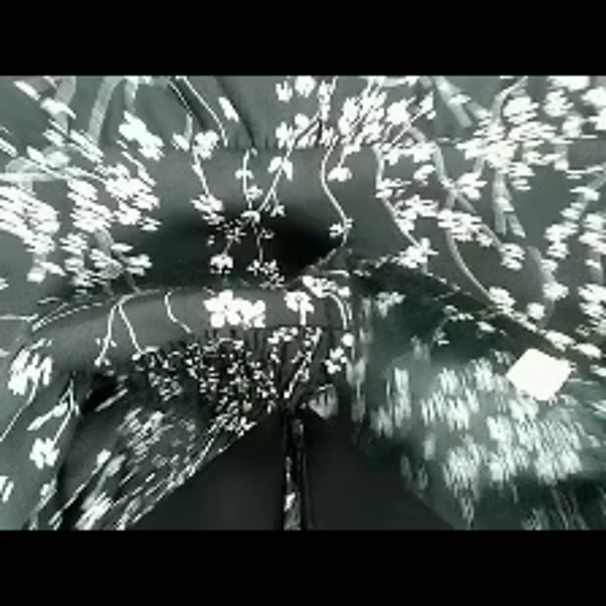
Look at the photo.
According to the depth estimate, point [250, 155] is twenty-one centimetres from the camera.
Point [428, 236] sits twenty-three centimetres from the camera.
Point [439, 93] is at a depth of twenty-one centimetres.
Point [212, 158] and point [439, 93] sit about eight centimetres from each other.
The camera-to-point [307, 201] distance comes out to twenty-two centimetres.
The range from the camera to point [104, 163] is twenty-one centimetres.
